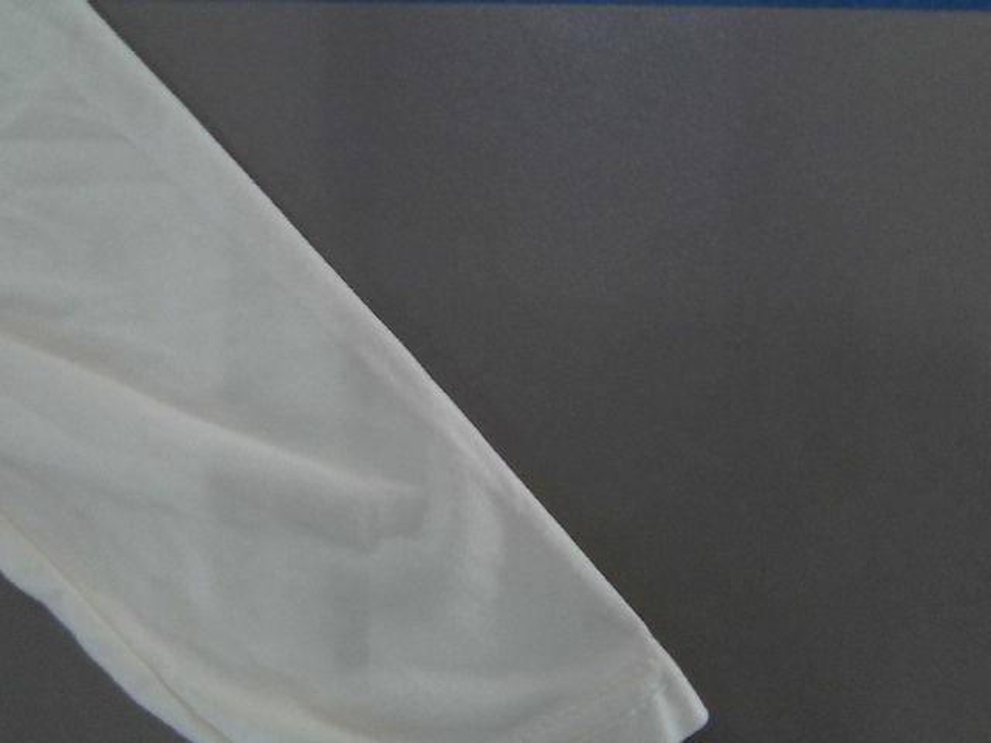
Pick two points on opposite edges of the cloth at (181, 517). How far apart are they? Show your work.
Actual size ≈ 11.3 cm
Opposite edges: (65, 625), (386, 329)
Size in the image = √((386 − 65)² + (625 − 329)²) = 437 px
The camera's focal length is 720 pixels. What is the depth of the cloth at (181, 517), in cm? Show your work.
Depth = focal length × actual size ÷ size in the image = 720 × 11.3 ÷ 437 = 18.6 cm
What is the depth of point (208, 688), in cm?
17.8
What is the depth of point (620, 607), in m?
0.174
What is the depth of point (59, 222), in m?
0.187
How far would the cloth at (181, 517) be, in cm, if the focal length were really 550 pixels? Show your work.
Depth = focal length × actual size ÷ size in the image = 550 × 11.3 ÷ 437 = 14.2 cm
